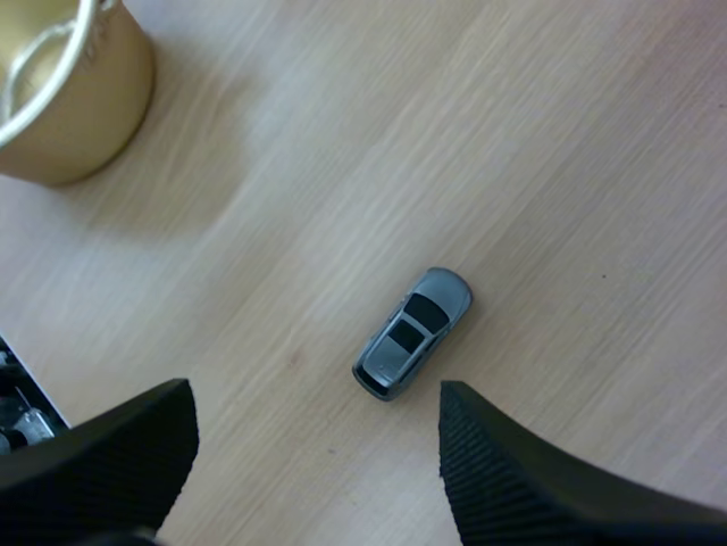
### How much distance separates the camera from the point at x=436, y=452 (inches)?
approx. 8.0 inches

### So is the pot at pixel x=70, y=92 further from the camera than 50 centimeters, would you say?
no

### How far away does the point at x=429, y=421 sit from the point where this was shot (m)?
approx. 0.207 meters

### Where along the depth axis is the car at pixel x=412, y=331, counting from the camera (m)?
approx. 0.195 meters

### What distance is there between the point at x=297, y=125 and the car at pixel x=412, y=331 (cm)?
approx. 13.9 centimeters

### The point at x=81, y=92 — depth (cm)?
approx. 23.1 centimeters

